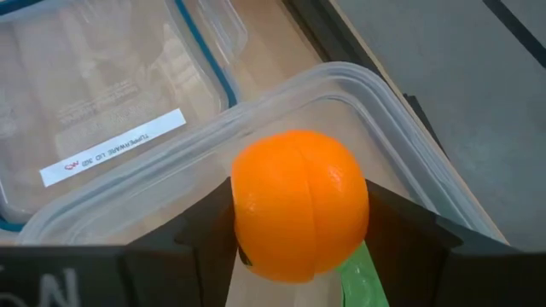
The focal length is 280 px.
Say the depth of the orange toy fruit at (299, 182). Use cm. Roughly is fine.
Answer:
Looking through the camera, the orange toy fruit at (299, 182) is about 8 cm away.
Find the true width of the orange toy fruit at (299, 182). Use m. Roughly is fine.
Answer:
The orange toy fruit at (299, 182) has a width of 0.04 m.
